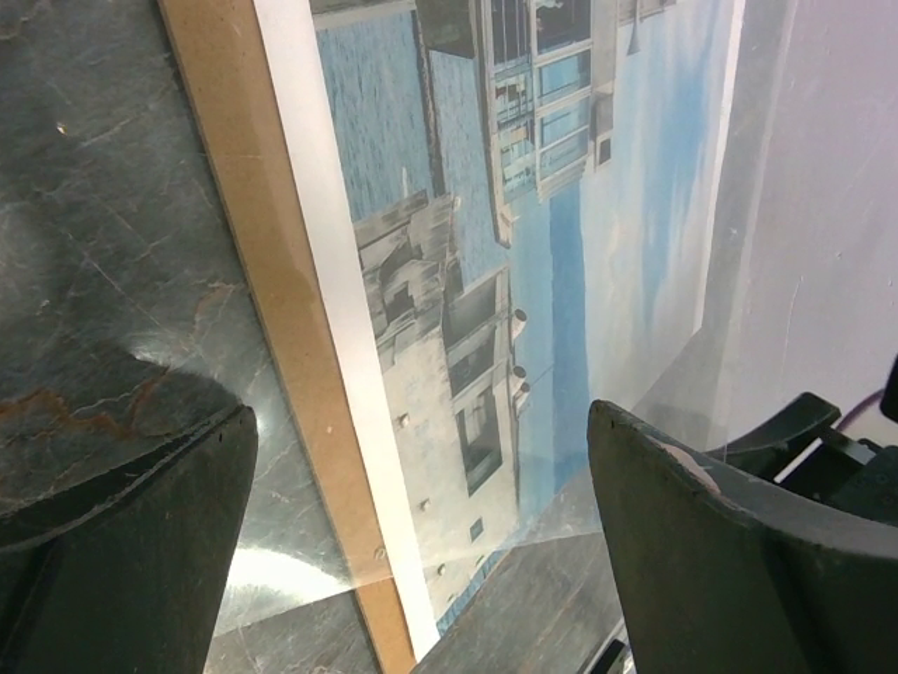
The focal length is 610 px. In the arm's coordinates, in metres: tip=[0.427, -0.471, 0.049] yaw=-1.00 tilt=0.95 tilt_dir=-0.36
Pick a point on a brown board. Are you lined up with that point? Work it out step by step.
Brown board: pixel (268, 254)
Where the gripper would land, going straight down: (326, 376)
Offset right in the image: about -0.016 m
Offset up in the image: about 0.038 m
Image right, in the arm's axes = (cos(yaw), sin(yaw)) = (cos(-1.00), sin(-1.00)) = (0.540, -0.841)
Image up, in the arm's axes = (-sin(yaw), cos(yaw)) = (0.841, 0.540)
Move = offset right * image right + offset up * image up = -0.016 * (0.540, -0.841) + 0.038 * (0.841, 0.540) = (0.023, 0.034) m
Target = tip + move = (0.427, -0.471) + (0.023, 0.034) = (0.450, -0.437) m
Distance to move = sqrt(0.023^2 + 0.034^2) = 0.041 m
Lined up (within 0.02 m)? 0.041 >= 0.02, so no
